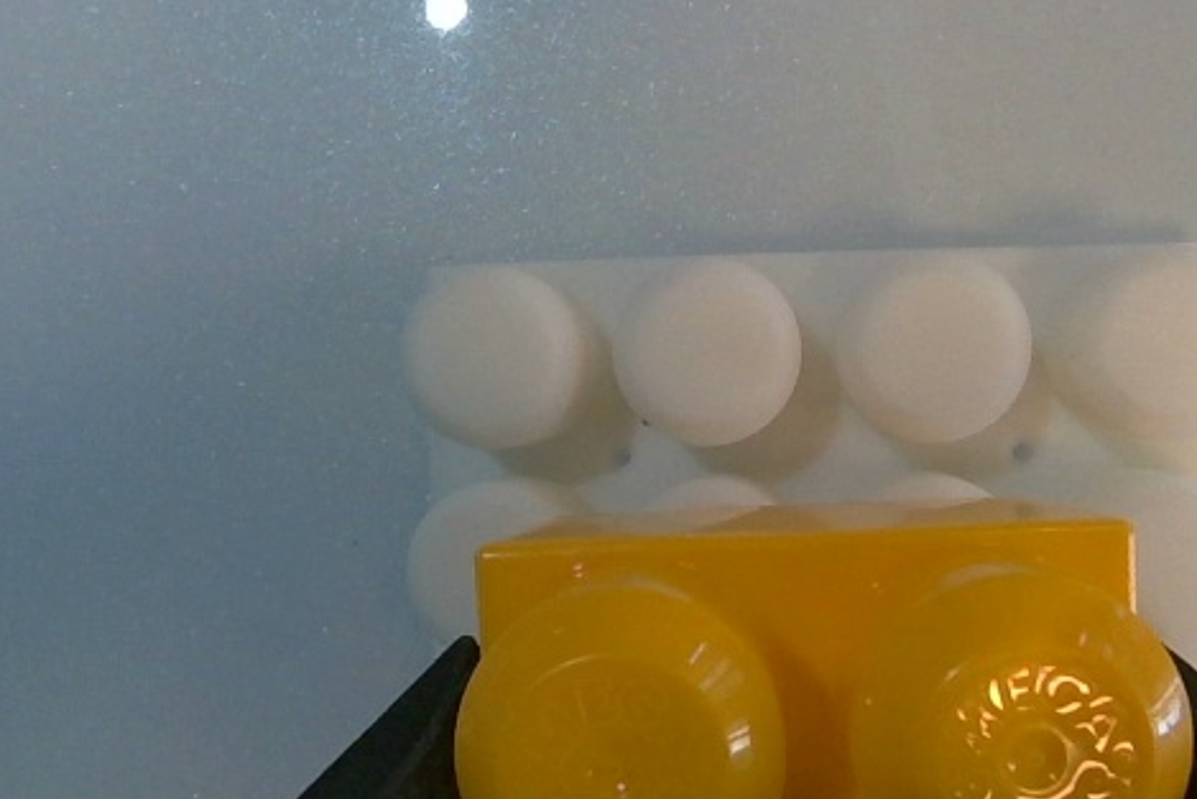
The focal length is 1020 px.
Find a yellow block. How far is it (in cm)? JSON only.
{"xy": [937, 687], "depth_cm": 7.6}
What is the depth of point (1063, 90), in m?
0.157
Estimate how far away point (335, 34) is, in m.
0.171
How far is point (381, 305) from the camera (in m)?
0.172
